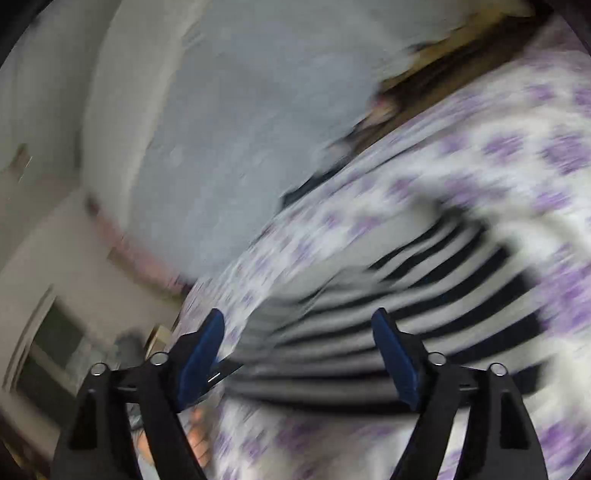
What's the camera depth reading for point <139, 290> in centimeters? Roughly is fine. Leave out the unit.
Answer:
158
Compute the depth of point <127, 325> in camera coordinates. (Unit: centimeters) Roughly is fine. Leave out the unit.
Answer:
141
Along the viewing direction, how far away is point <356, 364> in centimeters? Roughly is fine. Leave out the unit.
Answer:
17
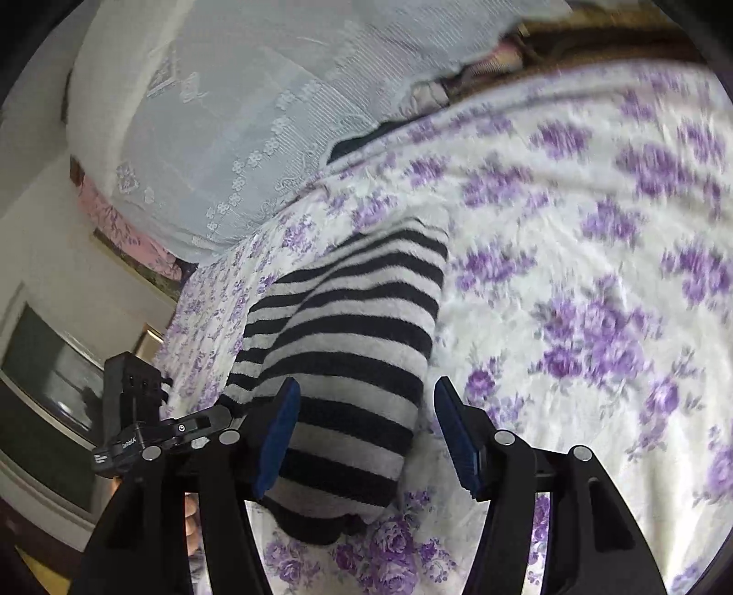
What's the camera depth reading for point <287, 316> in centimeters? Roughly is fine. Leave out the unit.
Answer:
24
Compute the depth of point <501, 141> in camera coordinates. (Unit: centimeters) Roughly is fine. Leave out the unit.
Answer:
21
Along the viewing direction, how far away is point <370, 484> in centimeters? Roughly is fine. Leave out the unit.
Answer:
11
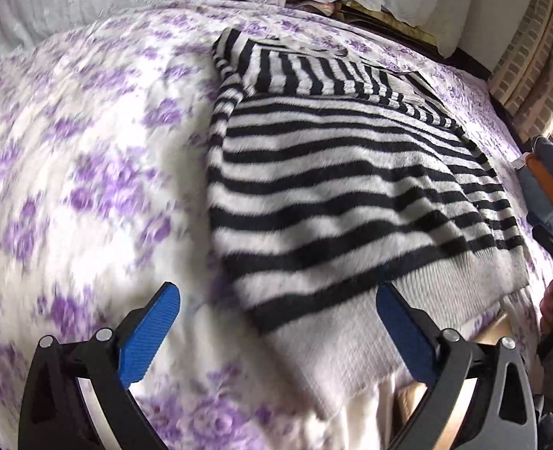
What's the camera depth reading for point <276, 226> in centimeters? Roughly is fine. Leave out the unit.
Answer:
14
Compute the depth of point <203, 381> in camera coordinates. (Unit: centimeters) Roughly is fine. Leave out the unit.
Answer:
10
Along the viewing direction, how far away is point <95, 160> in centimeters? Roughly is fine. Leave out the unit.
Answer:
13
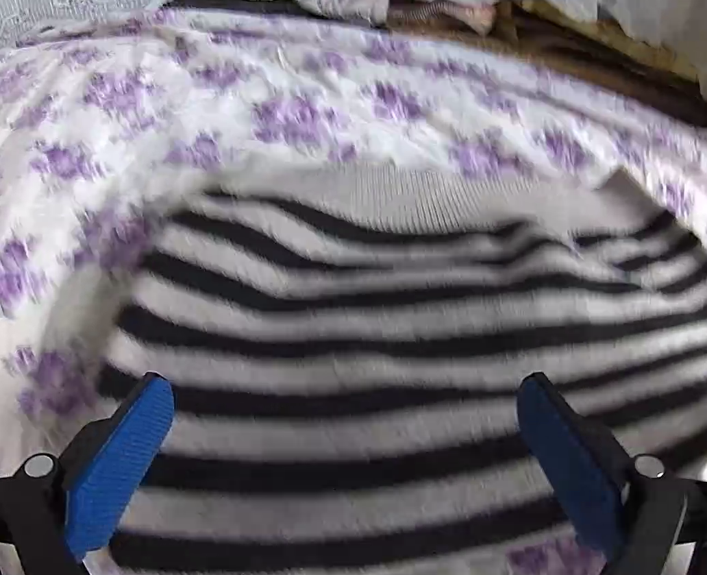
What's the camera depth reading for point <254, 79> in centimeters? Roughly is fine. Leave out the unit.
Answer:
32
Compute the depth of point <389, 155> in camera coordinates. (Unit: centimeters) Roughly is fine. Leave out the unit.
Answer:
31
Along the viewing direction, how far away is point <209, 463> in centimeters? Roughly is fine. Leave out the unit.
Answer:
13
